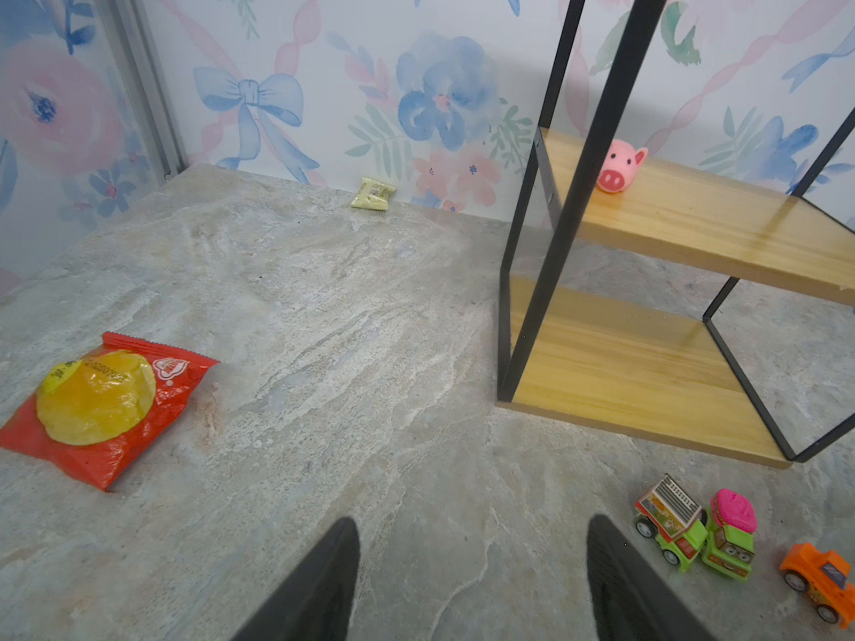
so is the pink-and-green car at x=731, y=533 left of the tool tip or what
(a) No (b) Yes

(a) No

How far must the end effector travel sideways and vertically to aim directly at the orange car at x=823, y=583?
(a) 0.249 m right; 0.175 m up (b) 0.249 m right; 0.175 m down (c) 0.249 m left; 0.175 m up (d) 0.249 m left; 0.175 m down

(b) 0.249 m right; 0.175 m down

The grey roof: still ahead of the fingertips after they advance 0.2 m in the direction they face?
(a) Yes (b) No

(b) No

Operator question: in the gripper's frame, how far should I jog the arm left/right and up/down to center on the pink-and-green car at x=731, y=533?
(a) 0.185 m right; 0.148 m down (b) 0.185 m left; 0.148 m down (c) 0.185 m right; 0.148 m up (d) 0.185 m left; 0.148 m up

(a) 0.185 m right; 0.148 m down

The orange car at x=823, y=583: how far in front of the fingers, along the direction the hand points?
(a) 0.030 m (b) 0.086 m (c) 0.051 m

(b) 0.086 m

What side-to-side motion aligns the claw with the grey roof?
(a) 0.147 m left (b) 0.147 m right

(b) 0.147 m right

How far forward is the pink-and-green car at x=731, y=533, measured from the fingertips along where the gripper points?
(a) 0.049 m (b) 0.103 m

(b) 0.103 m

